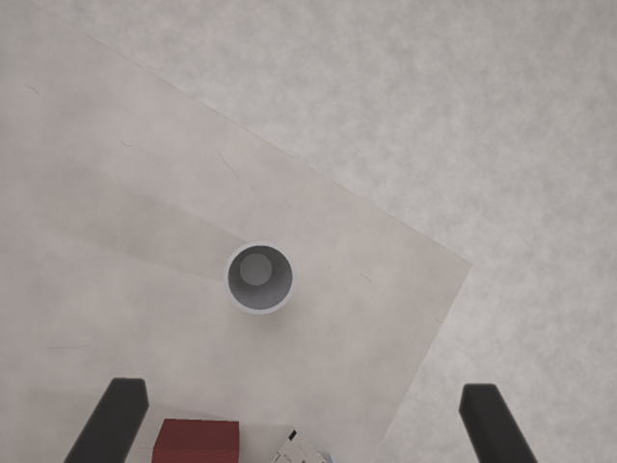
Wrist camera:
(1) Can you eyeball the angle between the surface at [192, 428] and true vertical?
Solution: roughly 0°
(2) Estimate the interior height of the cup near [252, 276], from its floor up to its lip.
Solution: roughly 0.086m
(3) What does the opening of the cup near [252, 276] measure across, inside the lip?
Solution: roughly 0.055m
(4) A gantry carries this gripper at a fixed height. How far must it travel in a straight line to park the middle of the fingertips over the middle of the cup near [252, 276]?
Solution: roughly 0.007m
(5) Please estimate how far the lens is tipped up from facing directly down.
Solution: roughly 9°
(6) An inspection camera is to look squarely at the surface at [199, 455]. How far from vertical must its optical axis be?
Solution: roughly 0°
